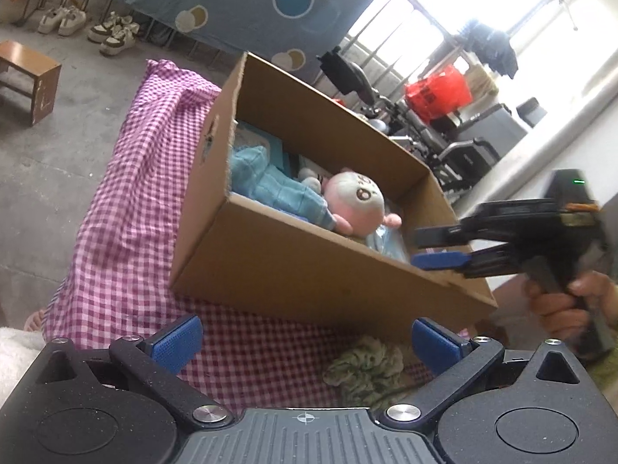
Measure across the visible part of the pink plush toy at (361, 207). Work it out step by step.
True size ~ 8.6 cm
Edges: (348, 169), (371, 233)
Size in pixels = sqrt((371 - 348)**2 + (233 - 169)**2) = 68 px
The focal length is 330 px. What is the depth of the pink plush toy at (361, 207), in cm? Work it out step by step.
Depth = focal length * true size / size in pixels = 330 * 8.6 / 68 = 41.7 cm
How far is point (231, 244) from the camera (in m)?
0.198
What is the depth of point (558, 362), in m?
0.071
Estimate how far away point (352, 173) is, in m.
0.413
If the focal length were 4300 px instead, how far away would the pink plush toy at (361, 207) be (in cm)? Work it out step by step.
Depth = focal length * true size / size in pixels = 4300 * 8.6 / 68 = 543.8 cm
